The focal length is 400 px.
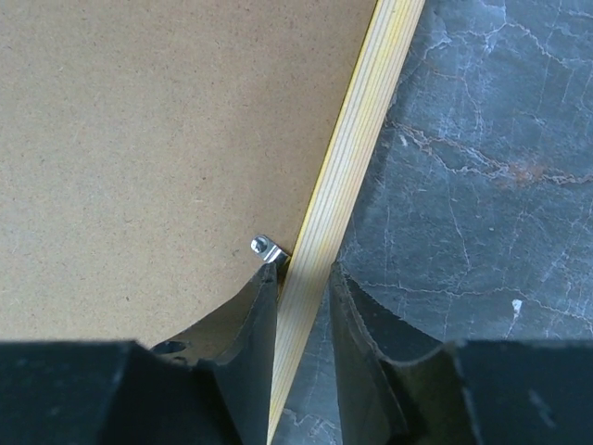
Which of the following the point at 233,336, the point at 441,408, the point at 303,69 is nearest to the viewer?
the point at 441,408

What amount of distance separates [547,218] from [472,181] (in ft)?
0.118

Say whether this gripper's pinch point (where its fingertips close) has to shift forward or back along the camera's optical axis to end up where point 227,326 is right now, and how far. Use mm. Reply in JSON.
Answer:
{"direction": "back", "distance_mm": 64}

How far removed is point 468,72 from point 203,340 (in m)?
0.142

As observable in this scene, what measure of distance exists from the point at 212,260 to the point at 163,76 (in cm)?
7.4

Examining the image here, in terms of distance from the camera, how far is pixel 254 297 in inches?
4.12

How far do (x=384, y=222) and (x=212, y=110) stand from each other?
81 mm

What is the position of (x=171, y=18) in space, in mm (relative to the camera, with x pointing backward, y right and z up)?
(-151, -47, 77)

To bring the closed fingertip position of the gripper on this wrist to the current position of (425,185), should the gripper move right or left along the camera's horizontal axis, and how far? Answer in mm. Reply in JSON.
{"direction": "right", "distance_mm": 50}

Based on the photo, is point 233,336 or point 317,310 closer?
point 233,336

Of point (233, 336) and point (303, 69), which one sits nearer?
point (233, 336)

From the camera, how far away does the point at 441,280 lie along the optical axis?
16.6 centimetres

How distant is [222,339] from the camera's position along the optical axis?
0.256 feet

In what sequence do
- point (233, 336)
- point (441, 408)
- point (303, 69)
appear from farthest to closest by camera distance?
point (303, 69) → point (233, 336) → point (441, 408)

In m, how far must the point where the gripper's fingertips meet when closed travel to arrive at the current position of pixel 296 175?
0.037

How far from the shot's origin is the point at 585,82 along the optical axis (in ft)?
0.511

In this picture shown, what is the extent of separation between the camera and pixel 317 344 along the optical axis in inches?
6.67

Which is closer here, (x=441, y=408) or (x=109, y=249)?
(x=441, y=408)

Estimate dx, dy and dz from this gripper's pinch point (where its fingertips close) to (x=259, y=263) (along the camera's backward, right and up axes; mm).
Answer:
(-14, -17, 1)

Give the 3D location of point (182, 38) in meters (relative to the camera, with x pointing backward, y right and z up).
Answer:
(-0.152, -0.043, 0.069)

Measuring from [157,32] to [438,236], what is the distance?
136mm

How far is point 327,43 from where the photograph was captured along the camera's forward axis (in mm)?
152

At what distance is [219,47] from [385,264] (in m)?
0.107

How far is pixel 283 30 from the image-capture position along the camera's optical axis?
5.97 inches

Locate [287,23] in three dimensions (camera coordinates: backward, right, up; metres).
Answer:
(-0.152, -0.003, 0.075)

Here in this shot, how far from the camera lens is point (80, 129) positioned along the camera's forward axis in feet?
0.516

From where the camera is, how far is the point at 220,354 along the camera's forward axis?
0.221 feet
